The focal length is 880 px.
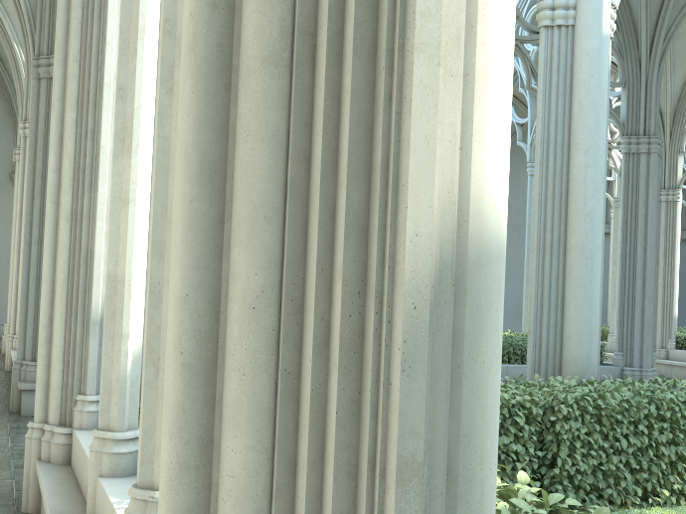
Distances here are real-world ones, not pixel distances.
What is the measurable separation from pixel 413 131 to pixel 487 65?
37 centimetres

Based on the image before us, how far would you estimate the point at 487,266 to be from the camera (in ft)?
5.51

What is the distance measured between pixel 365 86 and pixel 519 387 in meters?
4.95

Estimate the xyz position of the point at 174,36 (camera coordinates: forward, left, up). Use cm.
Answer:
(323, 61, 80)

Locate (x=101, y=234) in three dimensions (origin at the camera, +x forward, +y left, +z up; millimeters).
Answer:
(5698, 1548, 147)

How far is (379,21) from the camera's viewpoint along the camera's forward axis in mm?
1455

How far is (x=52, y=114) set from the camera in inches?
232

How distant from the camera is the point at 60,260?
5.81 metres

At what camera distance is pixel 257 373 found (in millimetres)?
1496

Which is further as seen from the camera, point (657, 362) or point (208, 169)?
point (657, 362)

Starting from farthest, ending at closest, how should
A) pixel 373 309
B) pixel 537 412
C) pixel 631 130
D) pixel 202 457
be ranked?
pixel 631 130 → pixel 537 412 → pixel 202 457 → pixel 373 309

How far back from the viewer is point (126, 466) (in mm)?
4318

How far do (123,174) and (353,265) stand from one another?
3200mm

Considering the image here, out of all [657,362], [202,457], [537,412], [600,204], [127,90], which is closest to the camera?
[202,457]

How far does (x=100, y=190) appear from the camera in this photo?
5.70 m

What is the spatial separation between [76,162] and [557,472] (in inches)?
151

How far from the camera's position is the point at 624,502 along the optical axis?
6397 mm

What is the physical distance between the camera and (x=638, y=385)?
6.36m

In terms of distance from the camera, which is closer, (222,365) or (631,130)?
(222,365)

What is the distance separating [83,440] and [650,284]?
999 cm

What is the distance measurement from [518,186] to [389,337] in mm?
26629

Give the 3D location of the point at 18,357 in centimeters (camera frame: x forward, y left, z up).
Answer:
(1011, 370, -115)

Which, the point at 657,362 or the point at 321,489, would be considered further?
the point at 657,362
